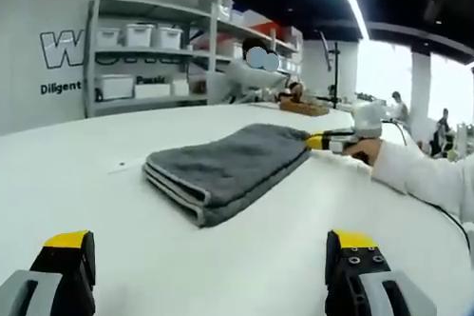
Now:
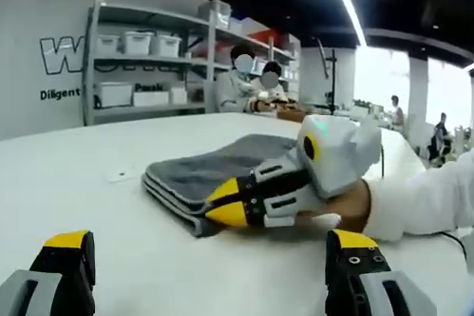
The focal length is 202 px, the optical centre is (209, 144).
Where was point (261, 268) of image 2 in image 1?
[267, 261]
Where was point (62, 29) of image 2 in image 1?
[62, 23]
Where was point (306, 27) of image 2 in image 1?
[308, 19]
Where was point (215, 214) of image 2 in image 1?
moved
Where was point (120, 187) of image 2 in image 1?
[120, 178]
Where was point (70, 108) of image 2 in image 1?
[71, 101]
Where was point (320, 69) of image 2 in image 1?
[323, 61]
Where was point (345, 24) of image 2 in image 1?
[348, 17]
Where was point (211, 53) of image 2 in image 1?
[213, 45]
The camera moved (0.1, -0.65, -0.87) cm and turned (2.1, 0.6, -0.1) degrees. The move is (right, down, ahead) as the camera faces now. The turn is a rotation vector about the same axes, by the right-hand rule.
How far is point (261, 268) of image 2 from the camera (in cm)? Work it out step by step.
Same point in image 1: (267, 261)
Lens distortion: too large to triangulate
Depth ≈ 16.0 cm
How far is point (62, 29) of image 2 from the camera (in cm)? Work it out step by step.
Same point in image 1: (62, 23)
Lens distortion: too large to triangulate
Depth ≈ 164.0 cm
